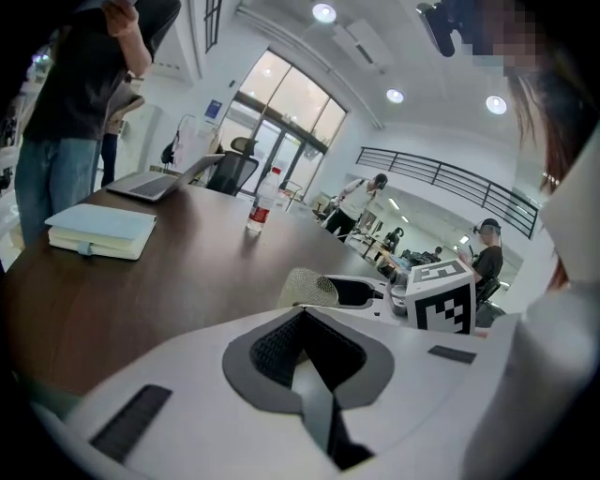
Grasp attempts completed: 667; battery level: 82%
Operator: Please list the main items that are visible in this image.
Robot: A laptop, a light blue notebook, a plastic bottle, a dark table, a cube with a black-and-white marker pattern, a black chair and several people are visible.
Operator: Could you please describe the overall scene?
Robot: The scene is a bright indoor workspace with white walls, ceiling lights and tall windows, viewed through a wide-angle lens. A dark brown table holds a laptop, a light blue notebook and a plastic bottle, while a pale gripper occupies the foreground. Several people are standing or sitting around the room.
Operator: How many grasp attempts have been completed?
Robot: A total of 667 grasp attempts have been completed.
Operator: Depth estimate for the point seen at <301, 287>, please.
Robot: 0.6 ft
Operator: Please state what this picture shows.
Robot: The picture shows a wide-angle view from a gripper beside a dark table in a bright workspace where several people are present.
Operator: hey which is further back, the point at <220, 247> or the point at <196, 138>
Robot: The point at <196, 138>
